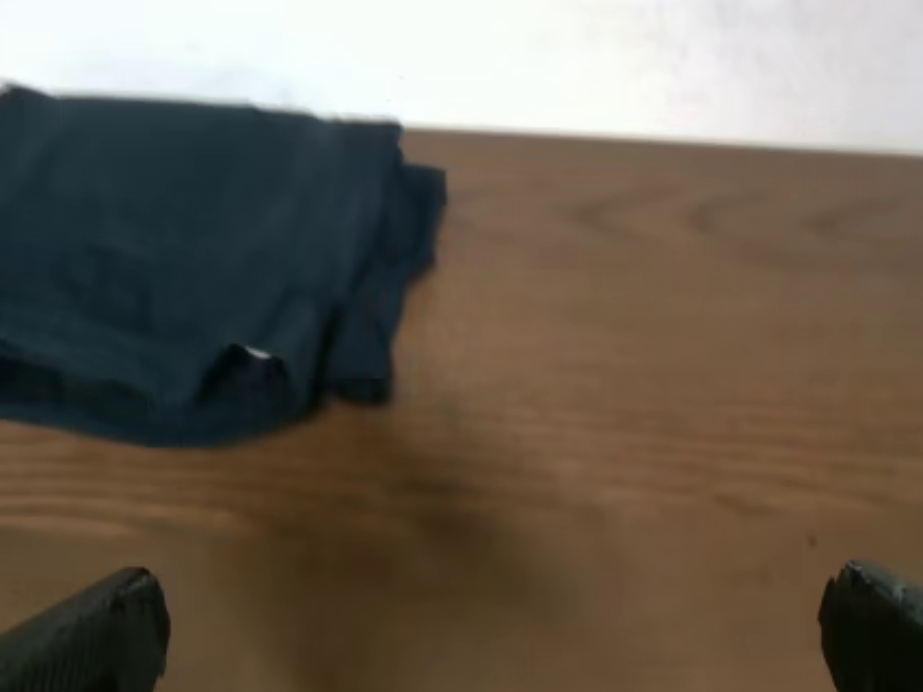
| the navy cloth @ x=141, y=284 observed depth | 15.7 inches |
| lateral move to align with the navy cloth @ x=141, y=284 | left 8.0 inches |
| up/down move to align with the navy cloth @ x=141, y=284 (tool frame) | down 2.7 inches |
